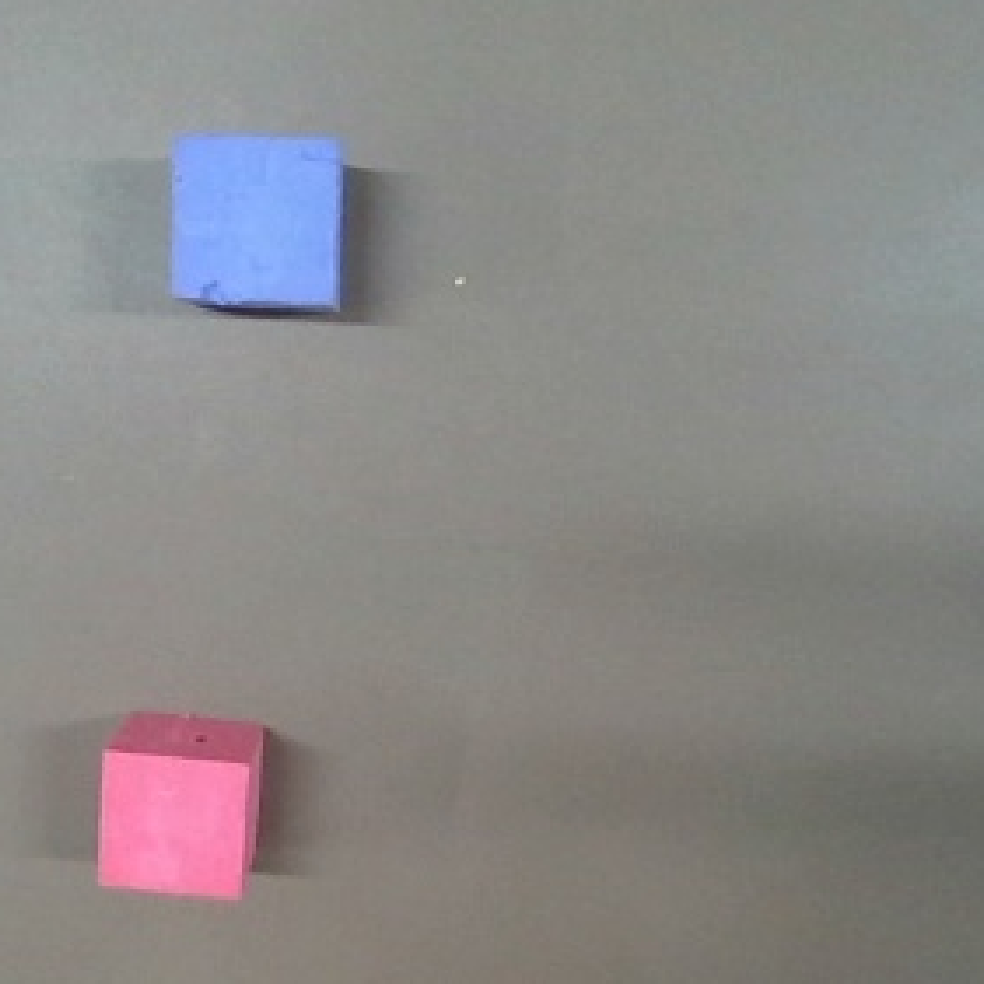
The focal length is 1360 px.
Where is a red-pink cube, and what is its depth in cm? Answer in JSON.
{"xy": [180, 775], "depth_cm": 55.1}
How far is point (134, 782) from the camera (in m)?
0.553
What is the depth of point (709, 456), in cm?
56.8
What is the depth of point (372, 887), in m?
0.618
